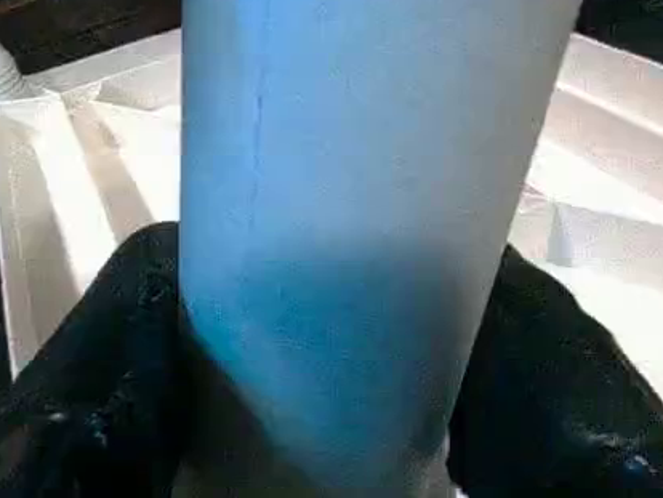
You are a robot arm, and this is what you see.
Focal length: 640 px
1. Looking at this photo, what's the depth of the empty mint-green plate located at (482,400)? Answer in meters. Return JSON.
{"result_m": null}
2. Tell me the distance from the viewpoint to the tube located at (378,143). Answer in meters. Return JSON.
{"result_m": 0.062}
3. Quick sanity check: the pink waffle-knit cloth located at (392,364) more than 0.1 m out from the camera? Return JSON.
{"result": null}
